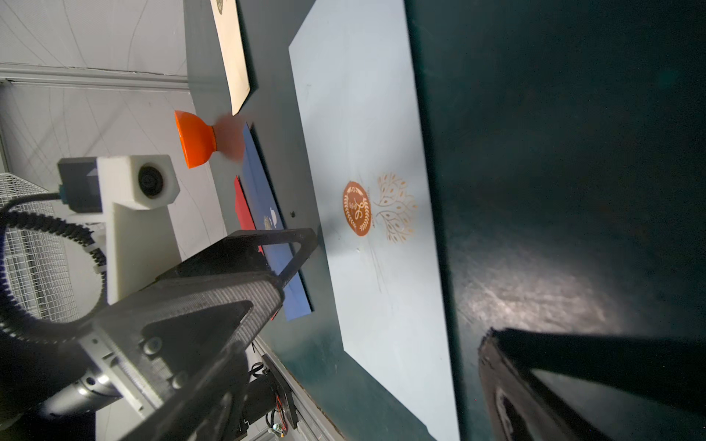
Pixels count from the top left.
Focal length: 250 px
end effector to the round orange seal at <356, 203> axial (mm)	73
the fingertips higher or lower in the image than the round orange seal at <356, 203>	lower
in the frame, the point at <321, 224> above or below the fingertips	above
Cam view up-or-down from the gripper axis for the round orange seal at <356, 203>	up
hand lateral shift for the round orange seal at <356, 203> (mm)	2 left
